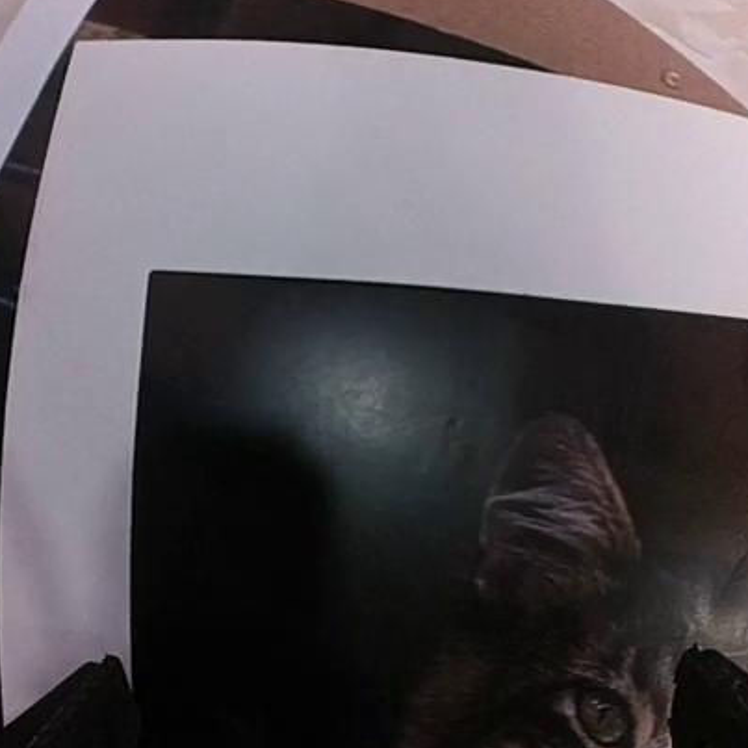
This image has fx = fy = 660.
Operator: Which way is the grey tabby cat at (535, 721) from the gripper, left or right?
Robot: Hmm, right.
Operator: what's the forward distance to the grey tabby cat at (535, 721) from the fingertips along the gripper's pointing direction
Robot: Approx. 6 millimeters.
